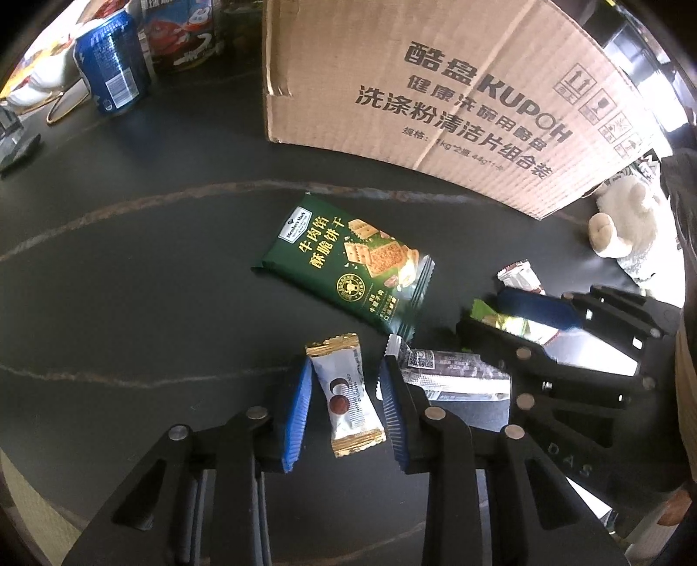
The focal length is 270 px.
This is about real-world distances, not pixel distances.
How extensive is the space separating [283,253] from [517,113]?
5.78 inches

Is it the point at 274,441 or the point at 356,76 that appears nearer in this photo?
the point at 274,441

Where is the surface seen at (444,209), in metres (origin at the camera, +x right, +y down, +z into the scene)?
(0.068, -0.059, 0.167)

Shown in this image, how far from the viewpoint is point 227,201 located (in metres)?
0.141

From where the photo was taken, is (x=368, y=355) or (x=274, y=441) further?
(x=368, y=355)

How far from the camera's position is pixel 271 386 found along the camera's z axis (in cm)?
12.3

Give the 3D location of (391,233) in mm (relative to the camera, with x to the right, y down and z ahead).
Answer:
(27, -37, 155)

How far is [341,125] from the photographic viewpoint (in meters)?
0.135

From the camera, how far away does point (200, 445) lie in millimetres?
61

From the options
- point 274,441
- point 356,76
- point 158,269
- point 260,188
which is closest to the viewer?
point 274,441

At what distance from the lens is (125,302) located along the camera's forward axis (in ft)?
0.379

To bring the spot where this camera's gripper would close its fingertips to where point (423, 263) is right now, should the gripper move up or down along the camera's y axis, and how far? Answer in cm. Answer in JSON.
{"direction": "up", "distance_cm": 5.3}

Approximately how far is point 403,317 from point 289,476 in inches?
4.07

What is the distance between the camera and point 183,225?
0.436 ft

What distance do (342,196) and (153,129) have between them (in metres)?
0.173

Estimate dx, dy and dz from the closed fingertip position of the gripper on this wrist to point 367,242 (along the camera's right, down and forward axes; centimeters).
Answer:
(1.2, -6.2, 0.7)

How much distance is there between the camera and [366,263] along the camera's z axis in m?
0.135

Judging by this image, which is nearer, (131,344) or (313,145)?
(131,344)

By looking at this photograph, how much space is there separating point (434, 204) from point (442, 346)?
9.4cm

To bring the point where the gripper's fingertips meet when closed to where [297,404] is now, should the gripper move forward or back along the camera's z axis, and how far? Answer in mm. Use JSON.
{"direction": "back", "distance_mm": 47}

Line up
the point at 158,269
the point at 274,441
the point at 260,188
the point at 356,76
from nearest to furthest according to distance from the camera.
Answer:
1. the point at 274,441
2. the point at 356,76
3. the point at 158,269
4. the point at 260,188

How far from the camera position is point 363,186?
159mm

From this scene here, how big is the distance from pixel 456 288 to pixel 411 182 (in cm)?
7.8

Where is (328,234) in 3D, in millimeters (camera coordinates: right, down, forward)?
(-9, -31, 134)

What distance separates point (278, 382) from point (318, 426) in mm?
30

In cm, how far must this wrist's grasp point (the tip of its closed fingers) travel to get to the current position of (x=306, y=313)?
3.3

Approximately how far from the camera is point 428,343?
14.2 cm
